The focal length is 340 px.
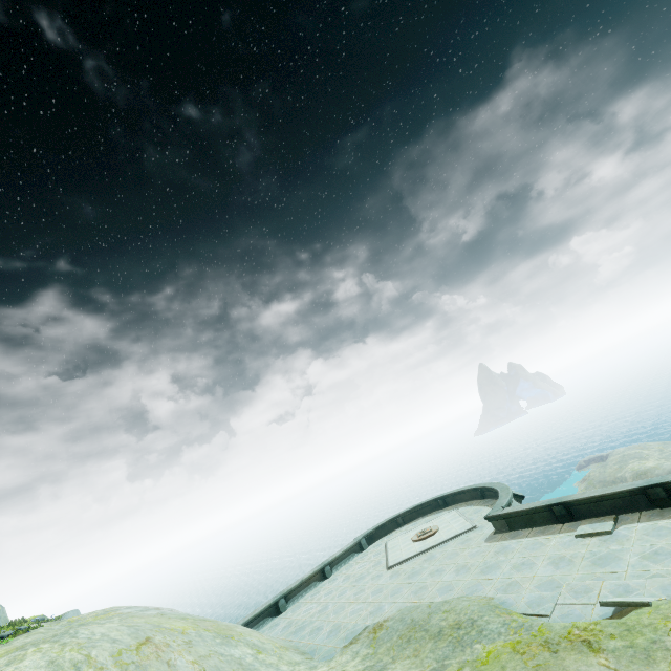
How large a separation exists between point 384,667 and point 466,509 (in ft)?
52.3

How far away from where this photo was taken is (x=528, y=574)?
40.7 ft

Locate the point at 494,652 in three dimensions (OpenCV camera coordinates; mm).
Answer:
(4046, 8079, 8547)

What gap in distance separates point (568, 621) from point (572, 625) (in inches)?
43.5

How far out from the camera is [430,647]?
9.95 meters

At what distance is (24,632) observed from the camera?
41.2 feet

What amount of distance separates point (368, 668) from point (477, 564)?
23.1 feet

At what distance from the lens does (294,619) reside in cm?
1844

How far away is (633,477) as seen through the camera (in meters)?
42.0

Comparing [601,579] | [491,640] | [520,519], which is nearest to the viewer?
[491,640]

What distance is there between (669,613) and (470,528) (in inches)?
511

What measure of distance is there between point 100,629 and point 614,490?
64.4 feet

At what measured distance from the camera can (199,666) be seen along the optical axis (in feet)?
35.9

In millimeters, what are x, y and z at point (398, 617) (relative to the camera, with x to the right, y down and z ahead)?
(2408, 10685, 12734)

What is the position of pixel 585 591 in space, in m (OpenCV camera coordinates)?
(7.40, 7.59, 9.93)

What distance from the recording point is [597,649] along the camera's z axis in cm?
729

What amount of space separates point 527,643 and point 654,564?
498 centimetres

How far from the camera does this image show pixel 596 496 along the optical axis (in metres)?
14.0

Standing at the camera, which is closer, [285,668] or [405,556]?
[285,668]

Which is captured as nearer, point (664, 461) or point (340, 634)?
point (340, 634)

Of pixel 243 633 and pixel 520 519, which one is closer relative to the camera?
pixel 243 633

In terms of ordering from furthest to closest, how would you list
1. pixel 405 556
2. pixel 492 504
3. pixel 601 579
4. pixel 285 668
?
pixel 492 504 → pixel 405 556 → pixel 285 668 → pixel 601 579

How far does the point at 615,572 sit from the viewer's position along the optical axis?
1033 cm
